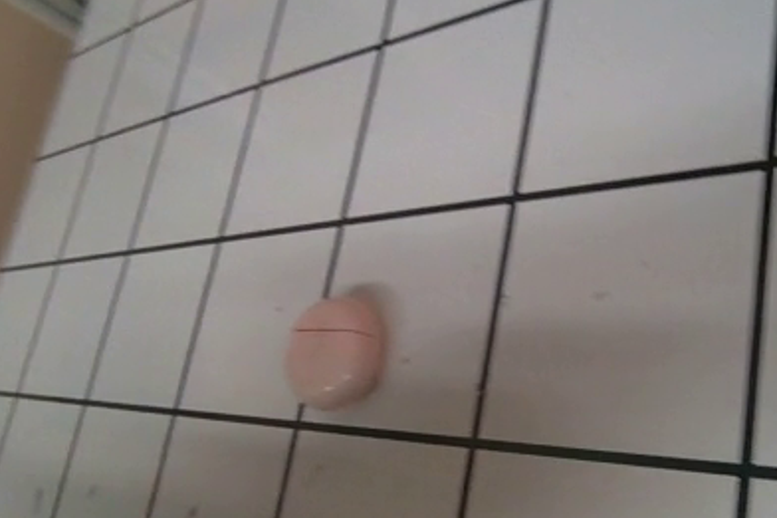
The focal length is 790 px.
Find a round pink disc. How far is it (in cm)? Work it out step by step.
Location: (337, 336)
Edge pixels: (334, 298), (334, 407)
Apparent size = 407 - 298 = 109 px
True size: about 4.7 cm
Distance = focal length * true size / apparent size = 790 * 4.7 / 109 = 34.1 cm
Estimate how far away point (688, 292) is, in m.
0.259
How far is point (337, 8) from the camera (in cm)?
44.2
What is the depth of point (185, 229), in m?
0.475
